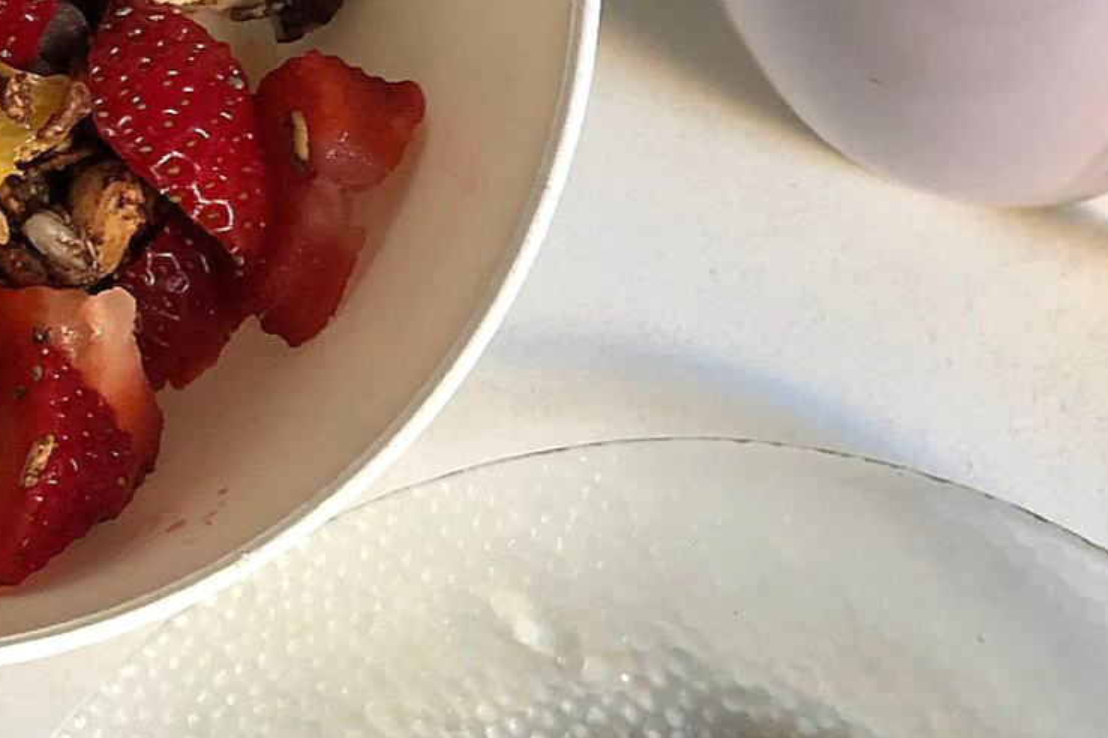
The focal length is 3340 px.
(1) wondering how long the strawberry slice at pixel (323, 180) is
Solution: 3.3 cm
